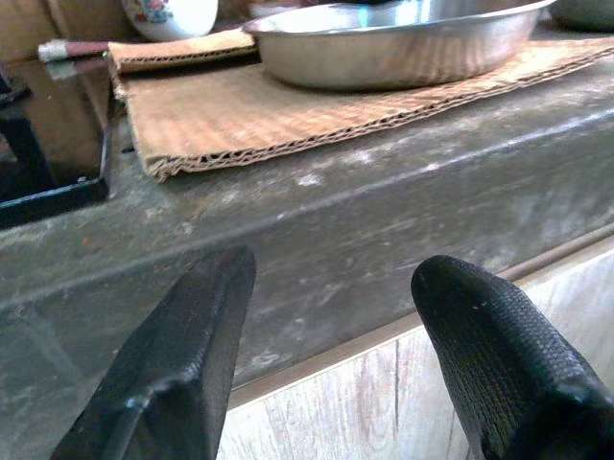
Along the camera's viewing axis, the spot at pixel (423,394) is 243 millimeters out.
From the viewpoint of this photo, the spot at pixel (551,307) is 244 millimeters away.
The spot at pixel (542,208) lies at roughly 191 millimeters from the camera.
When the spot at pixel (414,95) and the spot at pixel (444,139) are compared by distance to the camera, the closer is the spot at pixel (444,139).
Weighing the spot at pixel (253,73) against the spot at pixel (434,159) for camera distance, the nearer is the spot at pixel (434,159).
